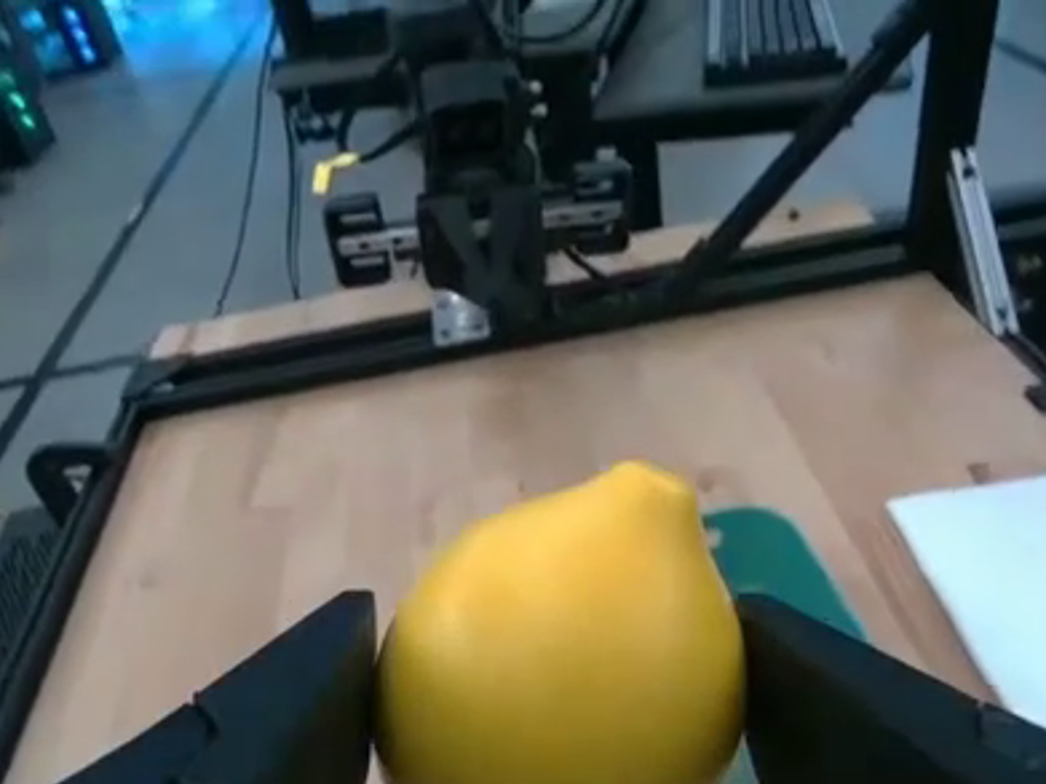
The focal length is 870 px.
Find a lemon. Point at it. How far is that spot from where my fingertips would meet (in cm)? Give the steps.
Where the fingertips would meet: pixel (569, 641), depth: about 11.0 cm
Lemon: pixel (563, 686), depth: about 8.3 cm
Forward = object depth - fingertip depth = 8.3 - 11.0 = -2.7 cm
Right of the fingertips: about -0.3 cm
Down from the fingertips: about 0.0 cm
Total distance = sqrt(forward^2 + right^2 + down^2) = sqrt((-2.7)^2 + (-0.3)^2 + 0.0^2) = 2.7 cm
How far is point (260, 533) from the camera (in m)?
0.656
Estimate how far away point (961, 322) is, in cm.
70.2
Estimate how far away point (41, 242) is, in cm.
375.1
